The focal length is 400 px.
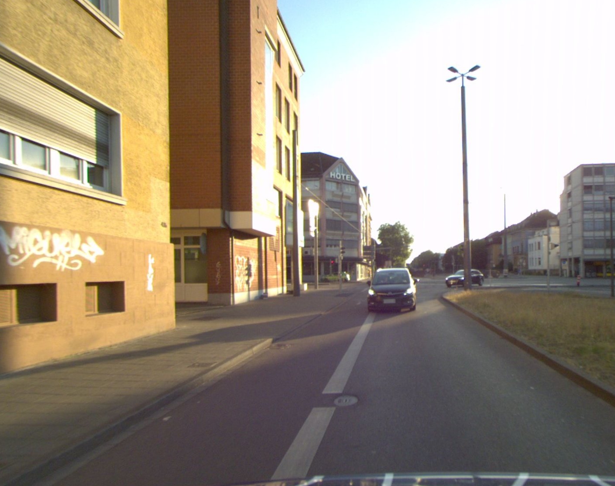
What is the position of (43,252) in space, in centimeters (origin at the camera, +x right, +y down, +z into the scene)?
(-394, 19, 721)

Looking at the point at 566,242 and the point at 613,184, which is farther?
the point at 566,242

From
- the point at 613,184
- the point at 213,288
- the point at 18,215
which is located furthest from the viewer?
the point at 613,184

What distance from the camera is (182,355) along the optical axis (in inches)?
317

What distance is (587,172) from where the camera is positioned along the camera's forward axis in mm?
65388

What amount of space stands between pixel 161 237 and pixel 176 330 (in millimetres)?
2538

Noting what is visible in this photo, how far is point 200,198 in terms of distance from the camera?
17588mm

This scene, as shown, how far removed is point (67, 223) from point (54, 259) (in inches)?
28.2

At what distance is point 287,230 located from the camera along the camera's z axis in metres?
27.3

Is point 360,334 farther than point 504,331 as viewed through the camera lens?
Yes

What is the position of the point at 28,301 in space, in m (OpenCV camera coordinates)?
(-4.15, 0.95, 7.15)

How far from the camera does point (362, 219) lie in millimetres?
70290

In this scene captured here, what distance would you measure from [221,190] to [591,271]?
230 ft

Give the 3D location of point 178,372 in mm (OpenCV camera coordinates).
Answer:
(-1966, 2096, 6841)

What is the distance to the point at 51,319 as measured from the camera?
23.9ft

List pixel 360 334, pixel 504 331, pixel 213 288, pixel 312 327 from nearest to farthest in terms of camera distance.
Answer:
pixel 504 331, pixel 360 334, pixel 312 327, pixel 213 288

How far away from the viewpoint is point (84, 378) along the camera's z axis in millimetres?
6651

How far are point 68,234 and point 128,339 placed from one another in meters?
2.43

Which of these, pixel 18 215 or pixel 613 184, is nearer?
pixel 18 215

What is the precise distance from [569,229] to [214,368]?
7837 centimetres

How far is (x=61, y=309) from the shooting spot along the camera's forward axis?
293 inches

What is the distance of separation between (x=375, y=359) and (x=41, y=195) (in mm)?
5991

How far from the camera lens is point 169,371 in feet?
22.7
